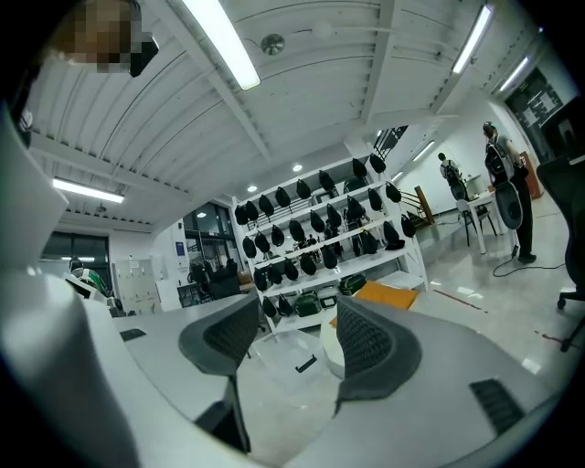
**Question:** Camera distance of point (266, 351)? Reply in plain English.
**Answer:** The depth of point (266, 351) is 44.4 inches.

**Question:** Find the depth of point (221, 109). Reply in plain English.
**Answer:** Point (221, 109) appears at a camera distance of 50.0 inches.

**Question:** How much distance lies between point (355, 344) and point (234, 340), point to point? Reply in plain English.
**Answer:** Point (355, 344) and point (234, 340) sit about 2.8 inches from each other.

